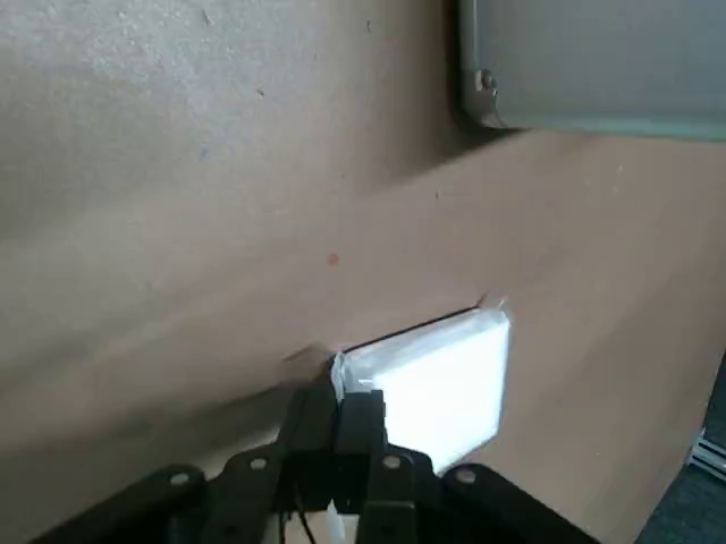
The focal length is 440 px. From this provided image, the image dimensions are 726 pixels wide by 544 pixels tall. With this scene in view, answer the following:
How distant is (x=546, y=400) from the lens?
0.332 m

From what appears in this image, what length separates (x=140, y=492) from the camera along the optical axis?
8.9 cm

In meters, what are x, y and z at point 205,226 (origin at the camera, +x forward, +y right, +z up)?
(0.133, -0.049, 0.015)

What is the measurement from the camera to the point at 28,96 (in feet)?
0.326

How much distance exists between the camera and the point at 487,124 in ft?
0.582

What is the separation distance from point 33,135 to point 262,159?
2.29 inches

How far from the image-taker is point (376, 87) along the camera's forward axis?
0.511ft

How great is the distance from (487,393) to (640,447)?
0.477m

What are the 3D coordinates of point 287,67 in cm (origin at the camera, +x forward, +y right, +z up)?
(13.4, -2.4, 6.4)

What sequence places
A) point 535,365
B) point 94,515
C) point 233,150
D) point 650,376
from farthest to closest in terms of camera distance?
point 650,376 > point 535,365 > point 233,150 > point 94,515

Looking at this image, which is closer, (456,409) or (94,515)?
(94,515)

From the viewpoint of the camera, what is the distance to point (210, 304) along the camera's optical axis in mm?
142

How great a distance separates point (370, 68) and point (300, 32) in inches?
1.13

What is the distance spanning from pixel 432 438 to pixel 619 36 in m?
0.172

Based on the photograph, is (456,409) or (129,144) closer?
(129,144)

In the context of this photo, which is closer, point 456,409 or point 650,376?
point 456,409

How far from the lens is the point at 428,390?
0.195 metres

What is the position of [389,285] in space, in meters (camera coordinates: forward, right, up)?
(0.190, 0.010, -0.004)

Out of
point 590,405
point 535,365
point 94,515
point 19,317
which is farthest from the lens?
point 590,405

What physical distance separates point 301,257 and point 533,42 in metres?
0.108

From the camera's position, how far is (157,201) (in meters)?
0.123

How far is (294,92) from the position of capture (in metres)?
0.138

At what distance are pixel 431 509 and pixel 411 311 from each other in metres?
0.117
